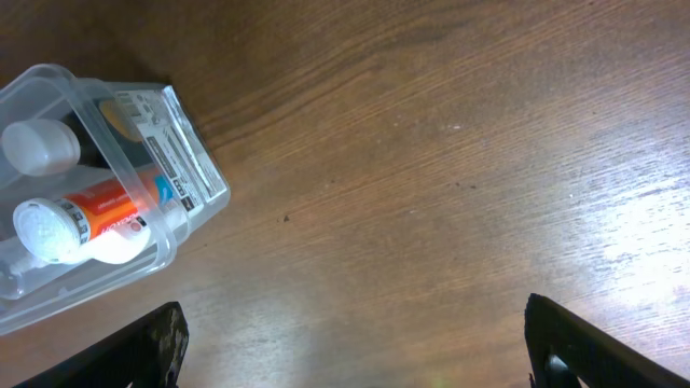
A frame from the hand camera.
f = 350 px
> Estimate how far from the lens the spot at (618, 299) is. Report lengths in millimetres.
258
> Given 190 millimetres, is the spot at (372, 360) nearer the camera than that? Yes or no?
no
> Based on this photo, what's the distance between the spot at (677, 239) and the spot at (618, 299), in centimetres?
5.7
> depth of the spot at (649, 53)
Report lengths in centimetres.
20.7
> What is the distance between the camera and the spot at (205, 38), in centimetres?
26.5
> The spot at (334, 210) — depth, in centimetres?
28.7
